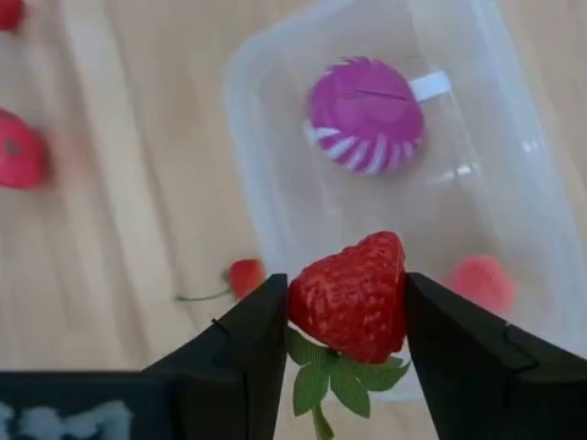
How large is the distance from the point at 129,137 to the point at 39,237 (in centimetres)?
12.4

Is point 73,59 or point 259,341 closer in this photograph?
point 259,341

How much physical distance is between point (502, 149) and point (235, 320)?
0.17 meters

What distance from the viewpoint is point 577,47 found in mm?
175

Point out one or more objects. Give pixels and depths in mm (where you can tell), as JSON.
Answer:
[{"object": "magenta ball", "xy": [366, 115], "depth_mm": 169}, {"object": "clear tupperware", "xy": [526, 183]}, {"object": "red strawberry", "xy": [345, 293], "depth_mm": 93}]

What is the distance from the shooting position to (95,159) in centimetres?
29.9

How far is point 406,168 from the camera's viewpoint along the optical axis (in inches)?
8.14

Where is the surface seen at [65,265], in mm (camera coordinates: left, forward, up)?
(180, 315, -36)

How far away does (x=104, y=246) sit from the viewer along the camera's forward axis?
0.30 meters

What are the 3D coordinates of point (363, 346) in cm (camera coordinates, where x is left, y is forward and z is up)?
(-1.7, 9.3, -3.0)

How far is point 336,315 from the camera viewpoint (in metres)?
0.09

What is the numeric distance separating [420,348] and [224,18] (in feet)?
0.78

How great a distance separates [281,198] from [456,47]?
0.405ft

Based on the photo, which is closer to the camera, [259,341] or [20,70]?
[259,341]

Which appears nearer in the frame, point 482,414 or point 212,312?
point 482,414

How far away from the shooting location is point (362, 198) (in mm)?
217

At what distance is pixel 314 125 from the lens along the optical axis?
0.581 ft

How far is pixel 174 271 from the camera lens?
271 mm
